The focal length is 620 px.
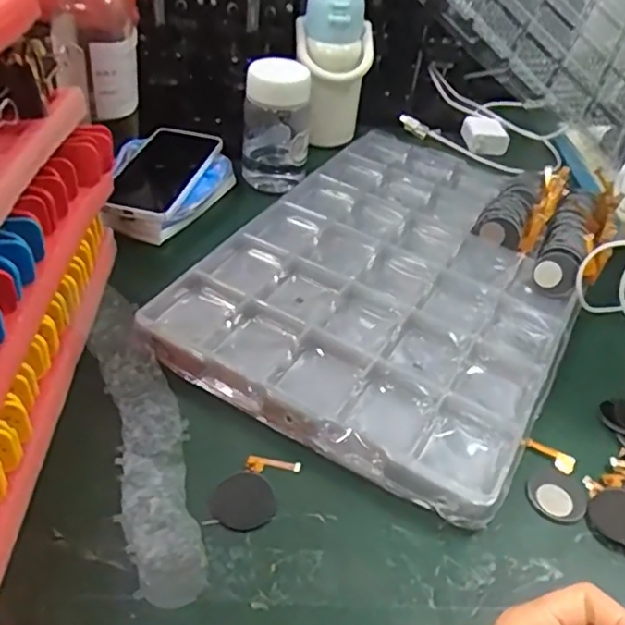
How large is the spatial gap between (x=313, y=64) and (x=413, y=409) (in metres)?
0.440

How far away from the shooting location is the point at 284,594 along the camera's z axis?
1.216 feet

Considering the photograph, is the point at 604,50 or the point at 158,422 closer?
the point at 158,422

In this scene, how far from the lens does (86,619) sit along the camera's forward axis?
1.141 feet

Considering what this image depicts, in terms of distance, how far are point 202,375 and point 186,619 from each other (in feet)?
0.550

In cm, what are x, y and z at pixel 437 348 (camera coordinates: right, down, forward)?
(10.7, 3.0, 52.4)

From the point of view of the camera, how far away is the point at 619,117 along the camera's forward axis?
0.738 metres

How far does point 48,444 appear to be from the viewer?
427 millimetres

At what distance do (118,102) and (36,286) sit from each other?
287 millimetres

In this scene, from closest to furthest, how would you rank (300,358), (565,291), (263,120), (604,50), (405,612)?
(405,612), (300,358), (565,291), (263,120), (604,50)

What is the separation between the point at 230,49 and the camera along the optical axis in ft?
2.498

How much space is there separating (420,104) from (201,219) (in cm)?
41.8

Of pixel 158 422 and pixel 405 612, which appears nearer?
pixel 405 612

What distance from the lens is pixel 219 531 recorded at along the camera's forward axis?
393 millimetres

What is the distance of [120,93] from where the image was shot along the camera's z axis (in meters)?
0.604

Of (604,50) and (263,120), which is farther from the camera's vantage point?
(604,50)

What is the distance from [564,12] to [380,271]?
1.400 ft

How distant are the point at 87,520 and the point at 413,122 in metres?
0.660

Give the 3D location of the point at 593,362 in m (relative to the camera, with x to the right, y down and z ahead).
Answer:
(0.249, 0.045, 0.546)

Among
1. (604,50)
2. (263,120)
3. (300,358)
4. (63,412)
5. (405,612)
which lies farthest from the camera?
(604,50)

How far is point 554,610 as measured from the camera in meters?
0.304

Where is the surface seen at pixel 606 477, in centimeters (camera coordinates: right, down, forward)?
(21.6, 12.1, 45.3)

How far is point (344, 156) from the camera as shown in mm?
724
